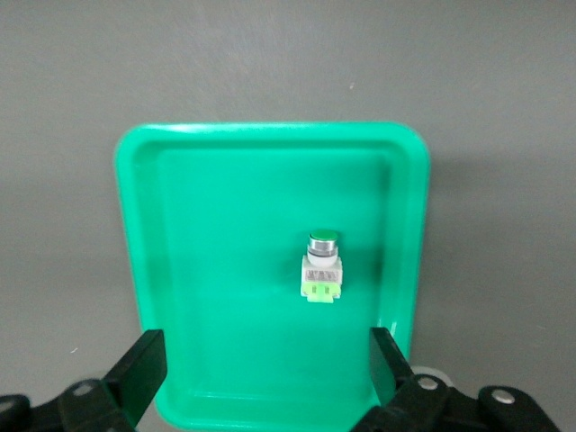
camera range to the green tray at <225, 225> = 33.8 centimeters
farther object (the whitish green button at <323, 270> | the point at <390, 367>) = The whitish green button at <323, 270>
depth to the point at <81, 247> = 35.9 centimeters
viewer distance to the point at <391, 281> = 32.7 centimeters
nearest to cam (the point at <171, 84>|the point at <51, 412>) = The point at <51, 412>
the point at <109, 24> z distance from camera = 29.2 centimeters
